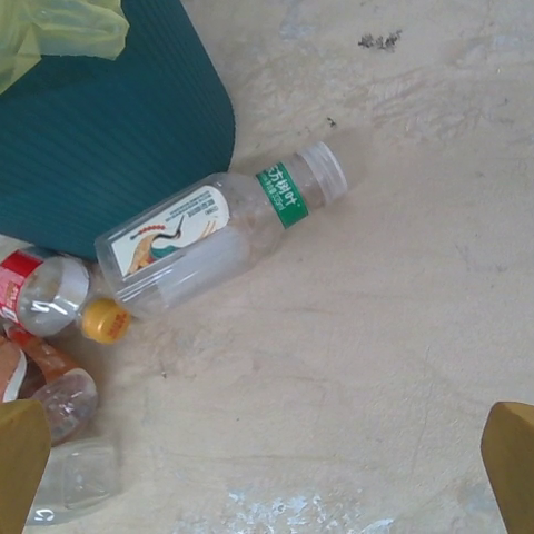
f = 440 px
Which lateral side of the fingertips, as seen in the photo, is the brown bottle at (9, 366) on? Left
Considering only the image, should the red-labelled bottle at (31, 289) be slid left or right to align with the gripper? Right
